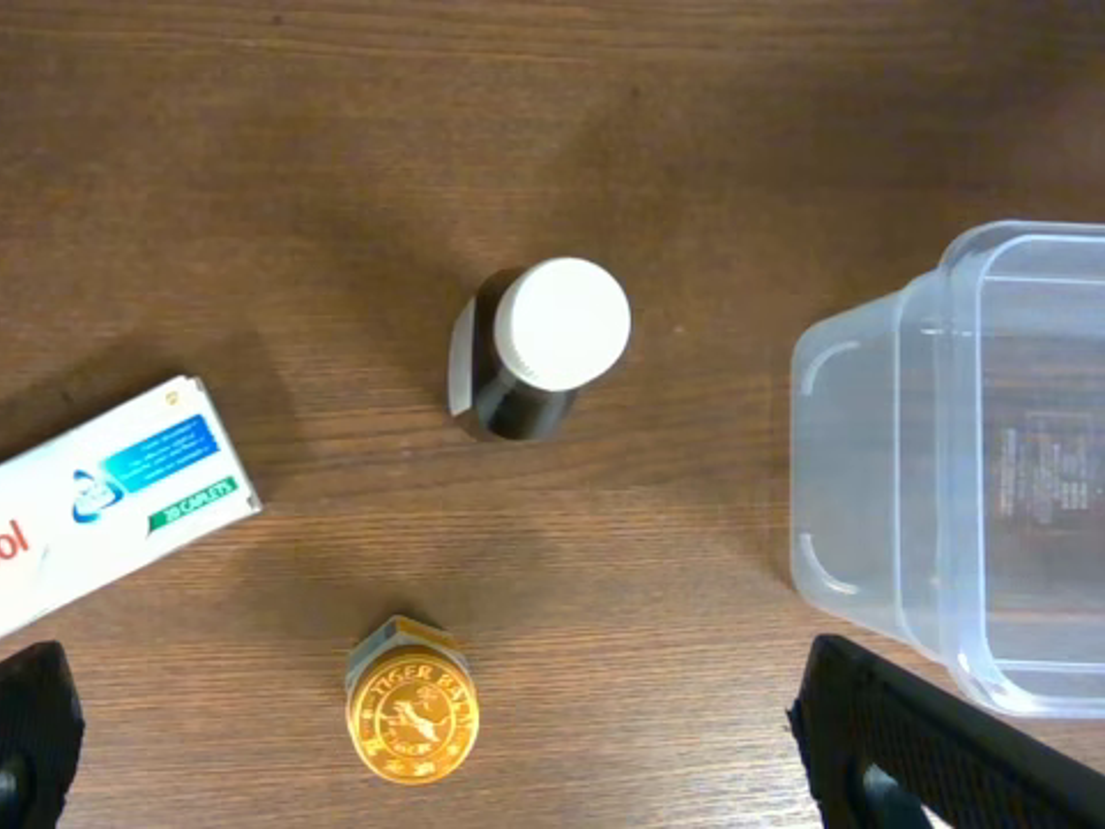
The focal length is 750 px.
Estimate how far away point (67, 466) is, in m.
0.240
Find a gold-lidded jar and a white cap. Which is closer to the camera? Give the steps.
Gold-lidded jar: at (408, 680), depth ≈ 22.5 cm
White cap: at (562, 323), depth ≈ 17.7 cm
Depths: 17.7 < 22.5
Answer: white cap
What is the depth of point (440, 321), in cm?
28.7
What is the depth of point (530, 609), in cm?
28.2
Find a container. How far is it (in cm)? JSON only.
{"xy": [919, 378], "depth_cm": 23.2}
